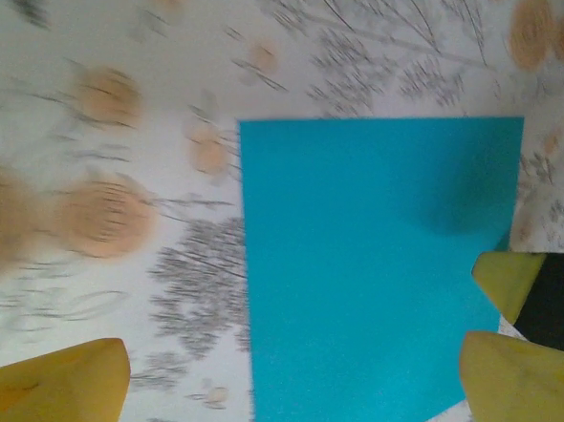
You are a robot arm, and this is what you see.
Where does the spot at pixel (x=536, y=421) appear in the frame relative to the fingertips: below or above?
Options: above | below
below
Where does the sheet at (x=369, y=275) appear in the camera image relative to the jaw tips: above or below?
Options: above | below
above
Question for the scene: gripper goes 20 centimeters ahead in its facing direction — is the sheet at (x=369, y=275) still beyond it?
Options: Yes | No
No
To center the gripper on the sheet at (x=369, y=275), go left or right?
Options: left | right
right
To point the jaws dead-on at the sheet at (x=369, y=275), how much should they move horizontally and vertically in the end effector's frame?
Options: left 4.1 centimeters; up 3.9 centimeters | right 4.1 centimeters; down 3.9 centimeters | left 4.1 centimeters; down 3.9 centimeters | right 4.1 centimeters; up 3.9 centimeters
right 4.1 centimeters; down 3.9 centimeters
